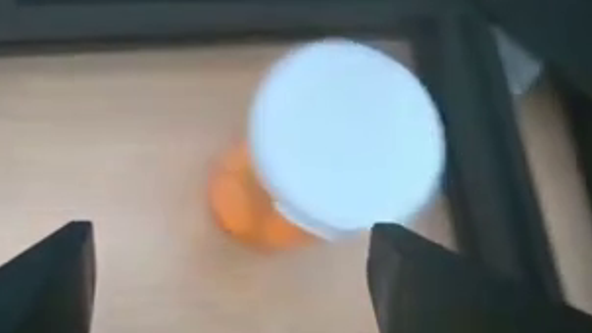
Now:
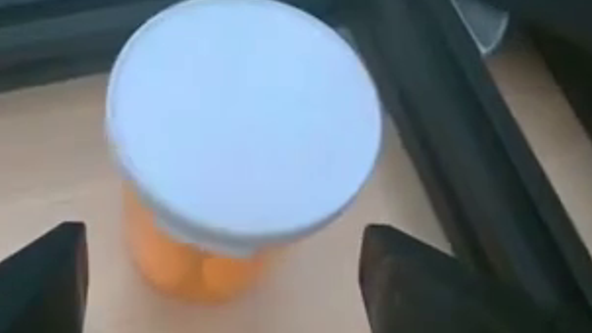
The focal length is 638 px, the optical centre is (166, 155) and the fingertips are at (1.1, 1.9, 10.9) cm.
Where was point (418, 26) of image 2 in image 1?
[467, 59]
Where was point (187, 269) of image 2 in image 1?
[253, 225]
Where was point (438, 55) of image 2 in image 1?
[477, 87]
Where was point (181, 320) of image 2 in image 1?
[240, 259]
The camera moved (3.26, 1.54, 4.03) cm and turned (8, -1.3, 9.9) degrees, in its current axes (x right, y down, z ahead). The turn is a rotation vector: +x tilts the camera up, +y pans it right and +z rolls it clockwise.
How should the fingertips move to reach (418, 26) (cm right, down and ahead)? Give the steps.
Same point in image 1: (467, 59)
Lens distortion: small
With the camera's turn undone = (467, 59) rotated by (-8, 1.3, -9.9) degrees = (466, 97)
Disparity in y = 97 - 26 = 71 px
Pixels from centre = 97 - 155 = -58 px
Depth = (focal length * move down - pixels from centre * move ahead) / disparity = (638 * 1.54 - (-58) * 4.03) / 71 = (982.52 - (-233.74)) / 71 = 1216.26 / 71 = 17.1 cm
Right of the camera = (x - centre x) * depth / focal length = (418 - 166) * 17.1 / 638 = 6.8 cm
Down from the camera = (y - centre y) * depth / focal length = (26 - 155) * 17.1 / 638 = -3.5 cm
From the fingertips = (right, down, depth) - fingertips = (6.8, -3.5, 17.1) - (1.1, 1.9, 10.9) = (5.7, -5.4, 6.2) cm
Is that point where the fingertips would close? no
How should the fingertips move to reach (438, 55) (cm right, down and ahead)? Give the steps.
Same point in image 1: (477, 87)
Lens distortion: small
With the camera's turn undone = (477, 87) rotated by (-8, 1.3, -9.9) degrees = (483, 122)
Disparity in y = 122 - 55 = 67 px
Pixels from centre = 122 - 155 = -33 px
Depth = (focal length * move down - pixels from centre * move ahead) / disparity = (638 * 1.54 - (-33) * 4.03) / 67 = (982.52 - (-132.99)) / 67 = 1115.51 / 67 = 16.6 cm
Right of the camera = (x - centre x) * depth / focal length = (438 - 166) * 16.6 / 638 = 7.1 cm
Down from the camera = (y - centre y) * depth / focal length = (55 - 155) * 16.6 / 638 = -2.6 cm
From the fingertips = (right, down, depth) - fingertips = (7.1, -2.6, 16.6) - (1.1, 1.9, 10.9) = (6.0, -4.5, 5.7) cm
Is that point where the fingertips would close? no
